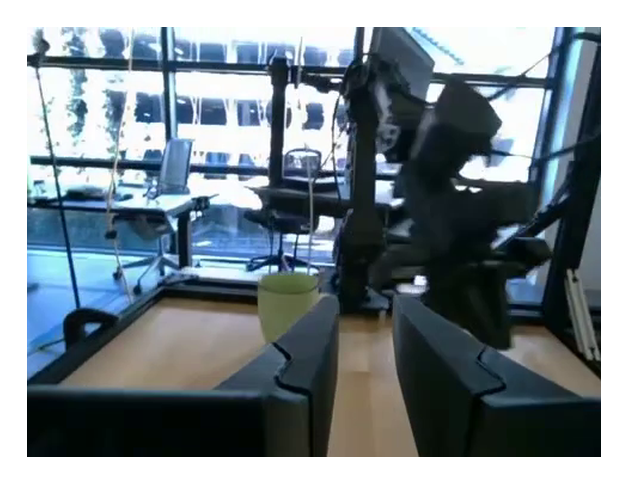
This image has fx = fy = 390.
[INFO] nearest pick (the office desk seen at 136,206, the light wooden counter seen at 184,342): the light wooden counter
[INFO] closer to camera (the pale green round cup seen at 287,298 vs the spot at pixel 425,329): the spot at pixel 425,329
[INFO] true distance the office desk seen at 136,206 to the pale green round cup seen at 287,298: 1.627 m
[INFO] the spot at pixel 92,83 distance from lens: 3.078 m
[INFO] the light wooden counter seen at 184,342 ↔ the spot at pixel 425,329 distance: 0.563 m
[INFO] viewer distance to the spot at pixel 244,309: 0.706 m
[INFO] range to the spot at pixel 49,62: 3.042 m
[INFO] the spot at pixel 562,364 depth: 0.582 m
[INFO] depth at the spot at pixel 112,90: 3.090 m
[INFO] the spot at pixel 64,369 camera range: 0.488 m
